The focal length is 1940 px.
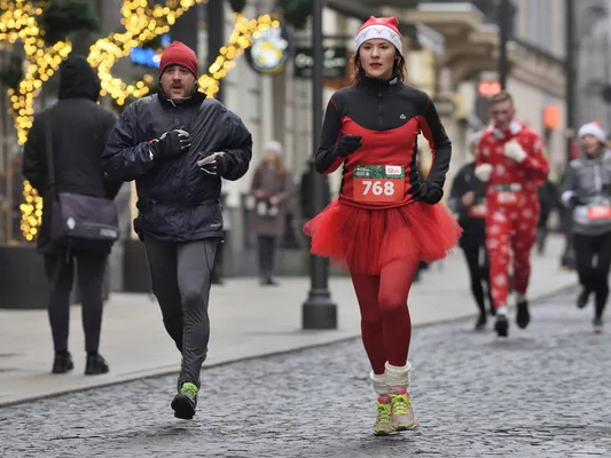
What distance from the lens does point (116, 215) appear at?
11.5 metres

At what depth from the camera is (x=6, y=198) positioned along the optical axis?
766 inches

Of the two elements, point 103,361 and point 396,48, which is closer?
point 396,48

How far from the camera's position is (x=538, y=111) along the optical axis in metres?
59.0

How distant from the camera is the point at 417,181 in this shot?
8710 millimetres

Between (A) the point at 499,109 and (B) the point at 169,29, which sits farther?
(B) the point at 169,29

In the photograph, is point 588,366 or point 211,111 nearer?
point 211,111

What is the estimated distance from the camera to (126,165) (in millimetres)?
8994

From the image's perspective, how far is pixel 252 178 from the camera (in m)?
25.3

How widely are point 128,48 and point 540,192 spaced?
18677 millimetres

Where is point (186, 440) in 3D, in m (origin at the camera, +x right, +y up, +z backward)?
(-0.52, -0.92, -8.42)

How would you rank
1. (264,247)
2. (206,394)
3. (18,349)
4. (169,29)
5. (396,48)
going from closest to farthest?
(396,48) → (206,394) → (18,349) → (169,29) → (264,247)

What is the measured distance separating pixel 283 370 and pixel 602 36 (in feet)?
215

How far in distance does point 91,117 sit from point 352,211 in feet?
10.0

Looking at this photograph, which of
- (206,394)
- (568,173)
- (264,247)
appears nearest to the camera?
(206,394)

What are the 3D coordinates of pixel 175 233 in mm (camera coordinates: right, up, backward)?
(-599, -19, -8993)

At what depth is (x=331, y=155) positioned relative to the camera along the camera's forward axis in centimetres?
861

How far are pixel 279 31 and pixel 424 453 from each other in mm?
18413

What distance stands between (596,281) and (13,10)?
5.87 m

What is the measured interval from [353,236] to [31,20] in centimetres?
487

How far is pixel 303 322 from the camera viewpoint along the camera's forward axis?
15.8 m

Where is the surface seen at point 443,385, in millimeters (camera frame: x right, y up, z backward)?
(791, -900, -11170)

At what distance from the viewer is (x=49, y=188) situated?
11.4 m
